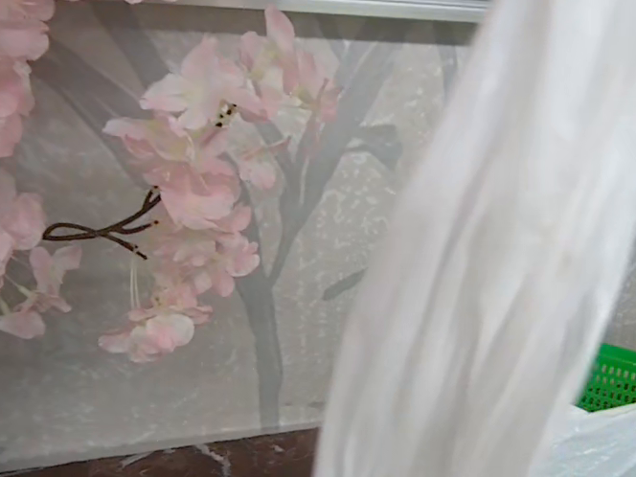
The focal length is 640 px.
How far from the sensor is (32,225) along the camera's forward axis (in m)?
0.397

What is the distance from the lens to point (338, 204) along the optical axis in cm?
60.8

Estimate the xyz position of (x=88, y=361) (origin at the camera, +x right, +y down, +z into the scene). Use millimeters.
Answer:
(-204, 110, 626)

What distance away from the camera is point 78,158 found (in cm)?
55.4

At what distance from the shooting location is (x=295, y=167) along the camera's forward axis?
0.587 metres

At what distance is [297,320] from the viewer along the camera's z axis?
64.7 centimetres

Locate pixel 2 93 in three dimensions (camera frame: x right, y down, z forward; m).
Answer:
(-0.137, -0.058, 0.330)

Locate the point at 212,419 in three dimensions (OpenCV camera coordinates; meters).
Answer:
(-0.104, 0.176, 0.671)

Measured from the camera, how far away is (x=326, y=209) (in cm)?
60.8

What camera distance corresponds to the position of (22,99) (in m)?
0.361

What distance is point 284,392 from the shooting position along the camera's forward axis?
673 millimetres

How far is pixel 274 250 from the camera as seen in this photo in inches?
24.21
